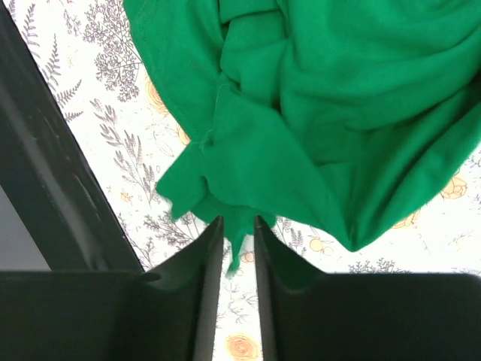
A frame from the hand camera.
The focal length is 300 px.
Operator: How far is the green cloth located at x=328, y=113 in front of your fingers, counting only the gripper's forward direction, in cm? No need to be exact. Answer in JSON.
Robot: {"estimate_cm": 7}
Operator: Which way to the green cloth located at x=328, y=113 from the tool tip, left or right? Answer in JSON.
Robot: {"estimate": "right"}
